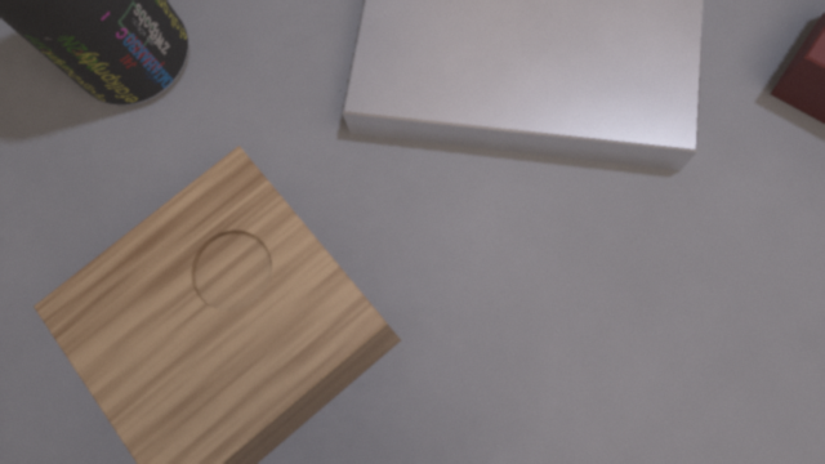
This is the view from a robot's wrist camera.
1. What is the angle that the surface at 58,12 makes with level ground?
90°
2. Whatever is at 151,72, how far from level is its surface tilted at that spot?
90°
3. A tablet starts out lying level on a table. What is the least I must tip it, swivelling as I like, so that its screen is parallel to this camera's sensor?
16°
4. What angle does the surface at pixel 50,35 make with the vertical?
0°
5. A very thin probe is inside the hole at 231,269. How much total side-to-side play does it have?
3 cm
